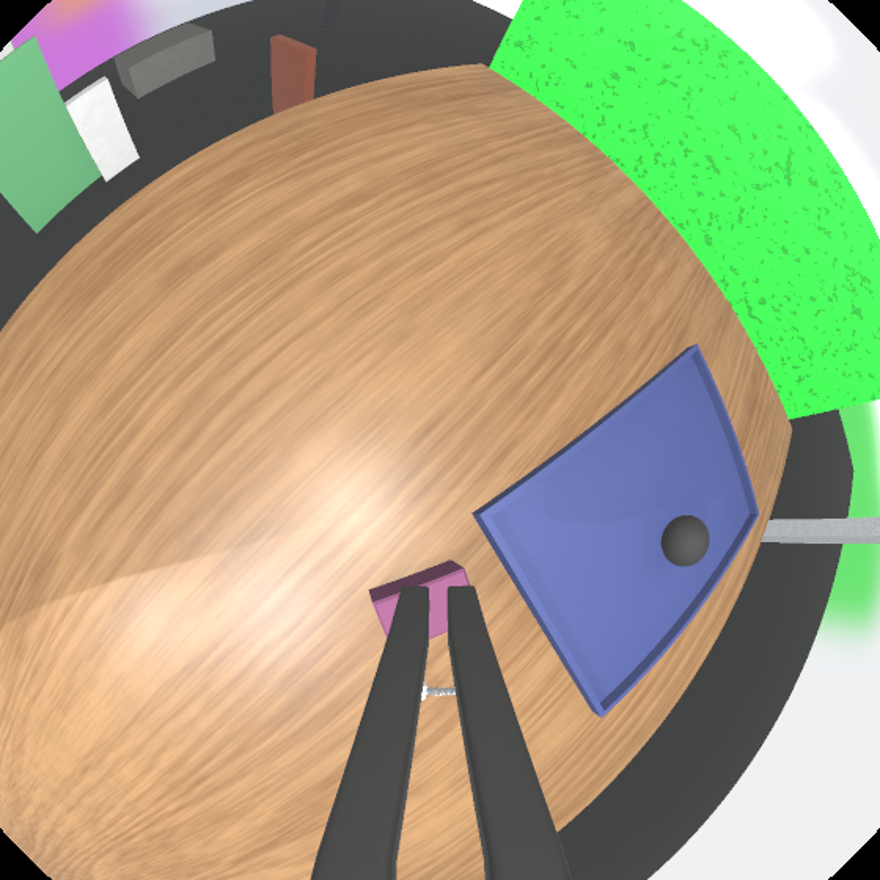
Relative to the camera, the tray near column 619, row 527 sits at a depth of 23.4 centimetres.
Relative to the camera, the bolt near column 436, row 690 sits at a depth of 18.2 centimetres.
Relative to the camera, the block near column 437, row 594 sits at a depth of 17.2 centimetres.
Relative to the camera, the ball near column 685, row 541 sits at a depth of 21.2 centimetres.
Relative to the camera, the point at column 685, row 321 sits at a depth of 29.5 centimetres.
